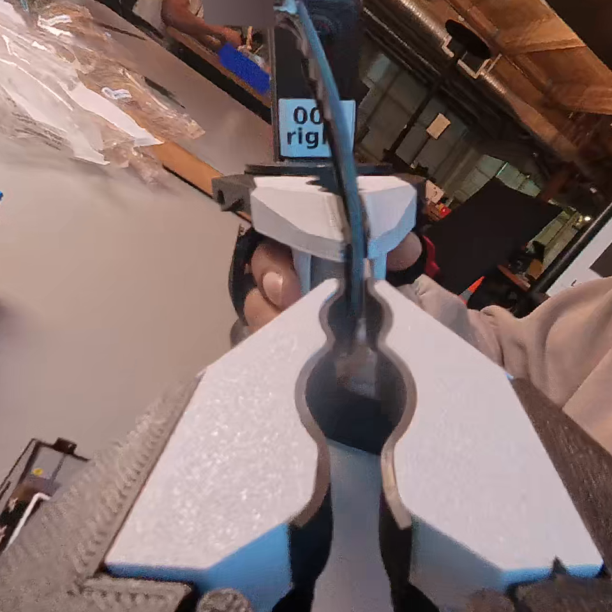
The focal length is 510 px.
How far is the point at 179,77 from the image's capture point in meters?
1.267

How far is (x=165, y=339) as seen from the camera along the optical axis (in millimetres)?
341

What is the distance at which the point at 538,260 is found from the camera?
14.833 feet

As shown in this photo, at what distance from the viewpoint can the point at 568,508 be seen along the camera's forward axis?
6.7cm

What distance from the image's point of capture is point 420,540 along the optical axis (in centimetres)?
6.6

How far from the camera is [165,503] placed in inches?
2.88

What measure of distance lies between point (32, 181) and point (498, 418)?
0.429m

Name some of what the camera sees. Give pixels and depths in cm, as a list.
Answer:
- grey table [65, 314]: 30.4 cm
- flat black stickered panel [12, 507]: 17.5 cm

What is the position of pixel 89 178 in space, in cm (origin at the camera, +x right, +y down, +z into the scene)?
(-19.1, -11.3, 49.4)

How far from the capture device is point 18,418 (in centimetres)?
22.6

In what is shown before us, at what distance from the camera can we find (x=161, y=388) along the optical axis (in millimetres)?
296

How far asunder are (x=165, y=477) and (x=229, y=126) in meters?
1.116

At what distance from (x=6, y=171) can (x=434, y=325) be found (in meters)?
0.400

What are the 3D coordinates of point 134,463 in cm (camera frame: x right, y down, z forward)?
(-2.5, 2.4, 8.0)
